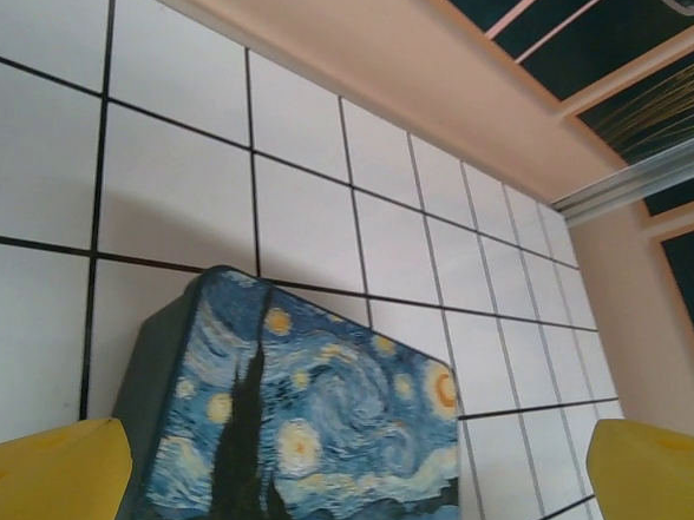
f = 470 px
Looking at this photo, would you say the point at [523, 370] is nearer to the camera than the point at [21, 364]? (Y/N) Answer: N
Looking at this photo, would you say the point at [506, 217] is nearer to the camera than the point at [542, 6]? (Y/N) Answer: N
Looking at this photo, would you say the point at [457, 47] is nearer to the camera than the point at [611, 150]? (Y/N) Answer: Y
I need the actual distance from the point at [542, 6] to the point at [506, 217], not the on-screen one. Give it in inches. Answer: 10.1 inches
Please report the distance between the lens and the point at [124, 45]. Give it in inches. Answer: 11.8 inches
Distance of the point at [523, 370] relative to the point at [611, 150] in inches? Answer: 15.0 inches
